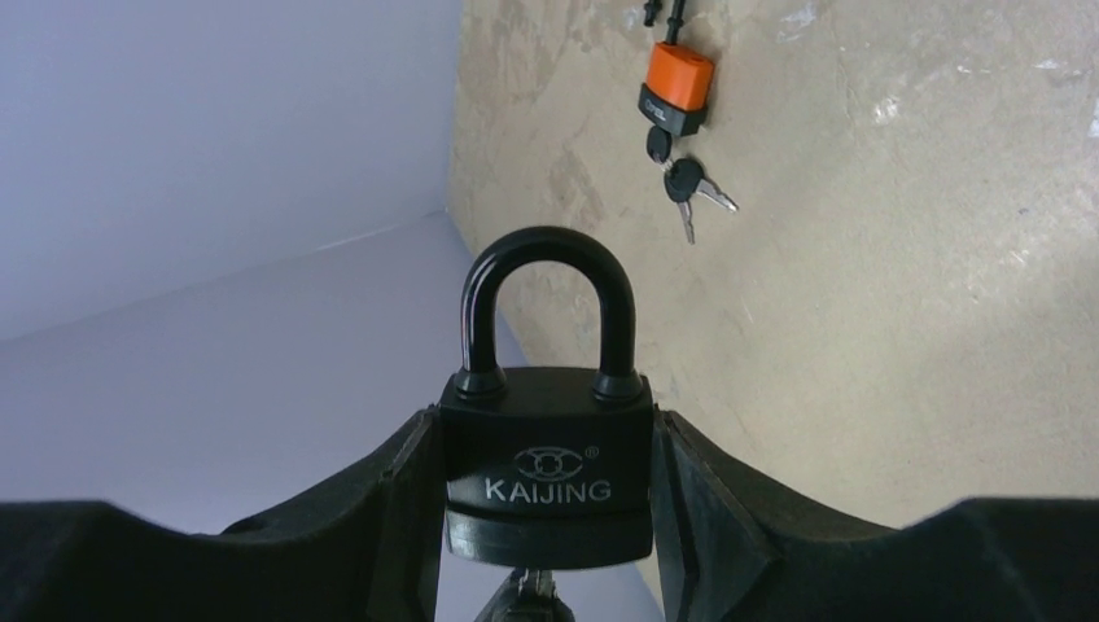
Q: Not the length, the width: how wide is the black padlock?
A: 0.053 m
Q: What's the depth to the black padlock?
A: 0.135 m
